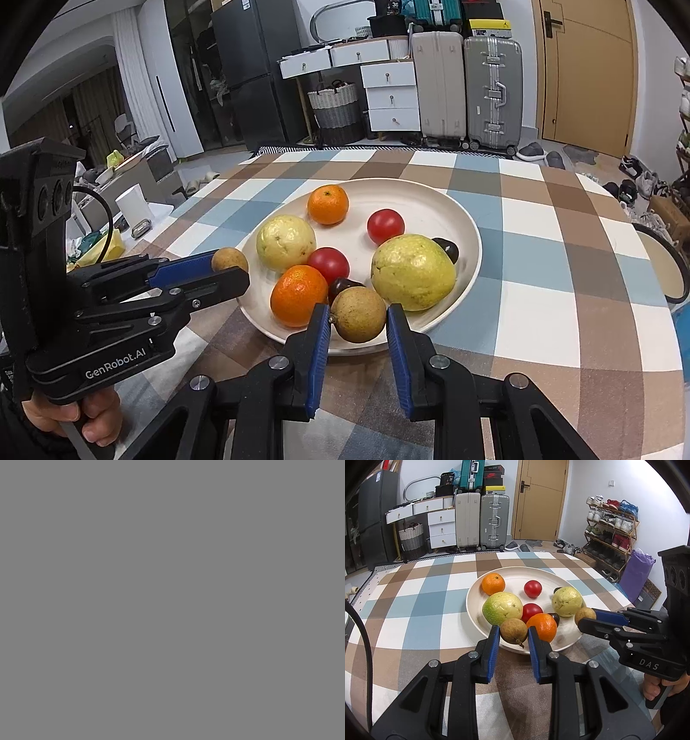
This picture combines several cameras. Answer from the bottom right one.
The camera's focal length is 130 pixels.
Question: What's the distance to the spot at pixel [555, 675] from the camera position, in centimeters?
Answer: Estimated at 6.2 cm.

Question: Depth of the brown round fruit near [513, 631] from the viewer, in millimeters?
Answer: Roughly 110 mm.

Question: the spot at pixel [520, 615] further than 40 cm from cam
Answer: nope

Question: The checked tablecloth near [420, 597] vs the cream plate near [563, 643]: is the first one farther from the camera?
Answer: yep

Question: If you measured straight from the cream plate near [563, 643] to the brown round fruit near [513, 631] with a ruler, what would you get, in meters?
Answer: Roughly 0.092 m.

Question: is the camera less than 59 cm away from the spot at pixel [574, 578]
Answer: yep

